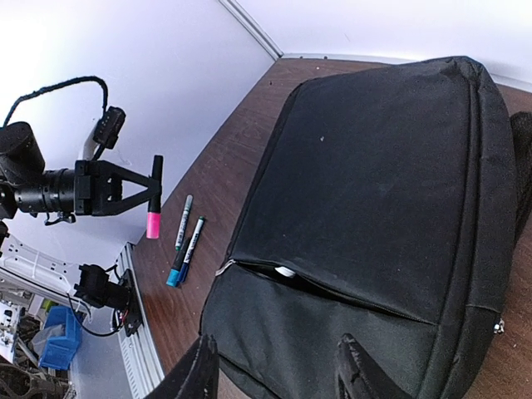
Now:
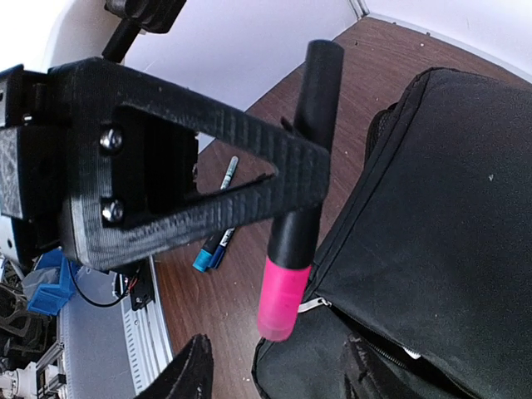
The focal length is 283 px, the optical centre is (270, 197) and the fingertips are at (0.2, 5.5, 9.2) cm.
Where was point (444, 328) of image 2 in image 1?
[289, 241]
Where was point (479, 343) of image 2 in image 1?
[314, 244]
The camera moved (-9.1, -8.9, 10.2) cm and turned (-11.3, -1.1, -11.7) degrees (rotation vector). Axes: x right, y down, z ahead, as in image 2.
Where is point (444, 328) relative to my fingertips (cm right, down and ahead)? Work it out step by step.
Same point in image 1: (289, 241)
Lens distortion: too large to triangulate
Depth: about 14.0 cm
Right of the camera: about 10.9 cm
Down from the camera: about 8.2 cm
Offset = (right, down, depth) - fingertips = (10.9, 8.2, 14.0) - (0.2, 5.5, 9.2) = (10.7, 2.7, 4.8) cm
Between the fingers? no
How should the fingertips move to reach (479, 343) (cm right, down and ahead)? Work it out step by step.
Same point in image 1: (314, 244)
Lens distortion: too large to triangulate
Depth: about 12.7 cm
Right of the camera: about 13.2 cm
Down from the camera: about 9.2 cm
Offset = (right, down, depth) - fingertips = (13.2, 9.2, 12.7) - (0.2, 5.5, 9.2) = (13.0, 3.7, 3.5) cm
Between the fingers? no
